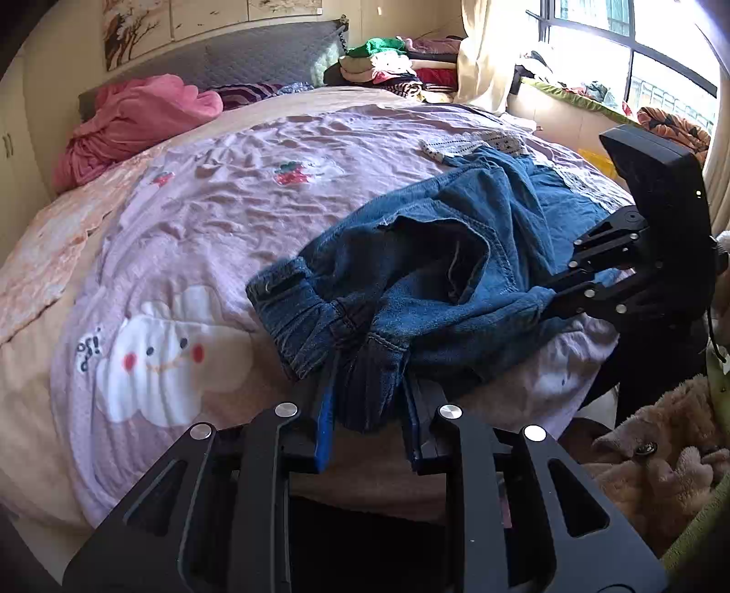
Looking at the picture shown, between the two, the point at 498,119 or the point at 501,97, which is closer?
the point at 498,119

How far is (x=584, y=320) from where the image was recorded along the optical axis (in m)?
0.20

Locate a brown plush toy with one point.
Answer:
[647, 456]

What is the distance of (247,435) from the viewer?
0.210ft

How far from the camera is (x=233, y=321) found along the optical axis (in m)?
0.17

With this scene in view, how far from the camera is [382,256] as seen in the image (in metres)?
0.14

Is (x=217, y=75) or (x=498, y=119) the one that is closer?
(x=498, y=119)

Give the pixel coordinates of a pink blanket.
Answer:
[136, 119]

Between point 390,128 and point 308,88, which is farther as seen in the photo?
point 308,88

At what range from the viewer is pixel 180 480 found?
46 mm

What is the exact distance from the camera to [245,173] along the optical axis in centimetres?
33.7

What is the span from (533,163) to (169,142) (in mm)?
1190

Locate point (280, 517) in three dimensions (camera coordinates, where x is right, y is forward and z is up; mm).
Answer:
(-17, 41, -46)

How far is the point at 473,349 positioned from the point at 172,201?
38.3 centimetres

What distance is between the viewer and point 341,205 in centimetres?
26.5

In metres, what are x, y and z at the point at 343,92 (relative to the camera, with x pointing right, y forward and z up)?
(-0.110, 1.228, 1.058)

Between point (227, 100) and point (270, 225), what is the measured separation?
61.70 inches

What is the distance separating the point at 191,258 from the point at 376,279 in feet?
0.59

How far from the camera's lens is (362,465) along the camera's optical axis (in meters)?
0.14
